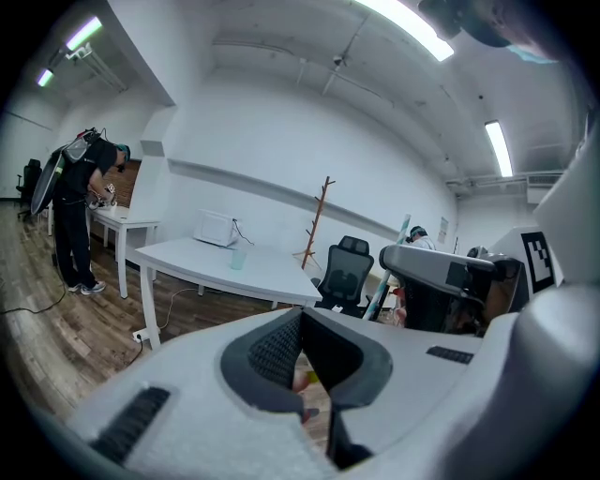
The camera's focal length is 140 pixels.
**Say the depth of the point at (313, 232).
A) 2.5 metres
B) 1.5 metres
C) 4.1 metres**
B

**Need depth of the point at (329, 127) from the camera.
A) 0.4 metres
B) 0.8 metres
C) 1.6 metres
D) 0.2 metres**
C

**Distance of the point at (309, 157) from the lens?
A) 3.2 metres
B) 0.4 metres
C) 1.6 metres
D) 0.8 metres**
C

**Assess if the point at (366, 300) is at a larger distance from the camera than the point at (188, 190).
A) No
B) Yes**
B

**Distance, the point at (329, 127) to the point at (302, 122)?
A) 0.2 metres
B) 0.4 metres**
B

**0.8 metres: is the point at (188, 137) farther than that from the camera?
A) No
B) Yes**
B

**Could you check if the point at (302, 122) is closer to the camera than 0.61 metres?
A) Yes
B) No**
B

**what is distance between the point at (188, 190) and the point at (366, 300)
A) 2.9 metres
B) 9.2 metres
C) 5.2 metres**
A

